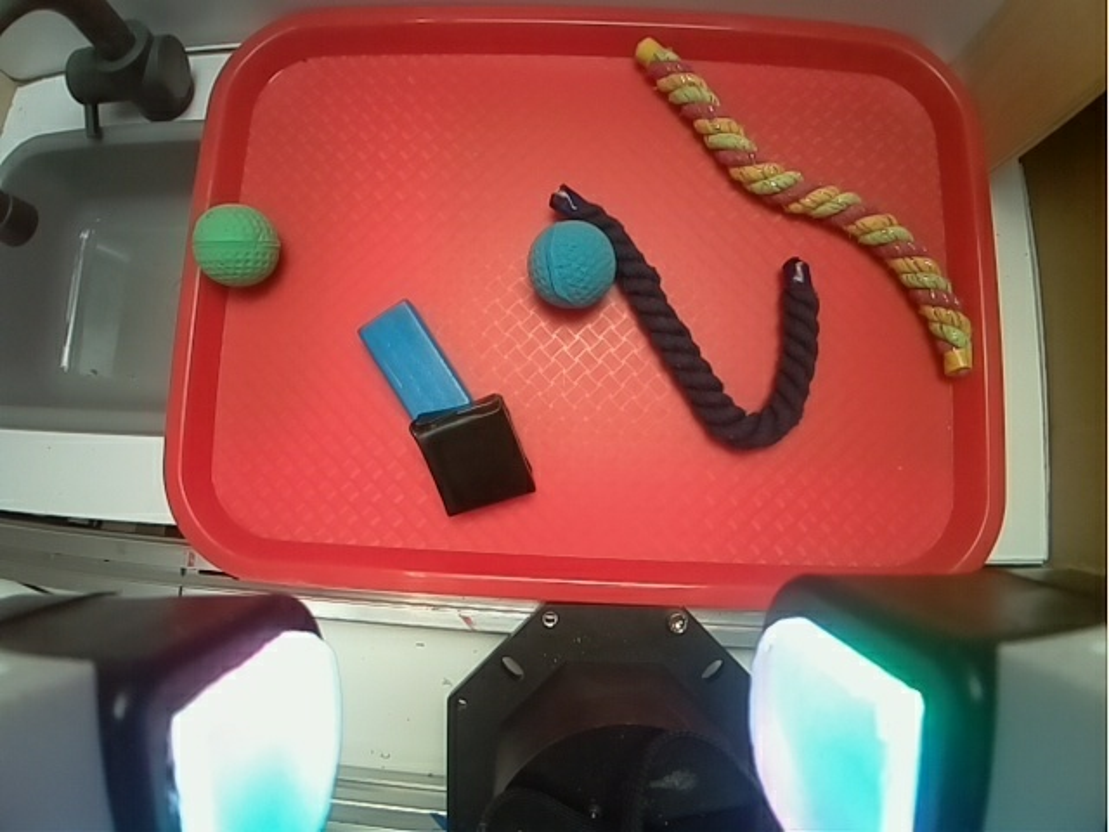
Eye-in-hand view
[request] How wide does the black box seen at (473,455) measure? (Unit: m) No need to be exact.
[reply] 0.04m.
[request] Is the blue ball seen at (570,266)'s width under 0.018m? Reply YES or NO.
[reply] NO.
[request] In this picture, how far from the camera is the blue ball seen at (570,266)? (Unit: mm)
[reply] 266mm.
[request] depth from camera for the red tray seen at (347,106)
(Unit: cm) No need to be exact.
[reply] 32cm.
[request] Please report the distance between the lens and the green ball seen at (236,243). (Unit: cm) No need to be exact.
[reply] 28cm.
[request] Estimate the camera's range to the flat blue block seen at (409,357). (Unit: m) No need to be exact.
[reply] 0.28m.
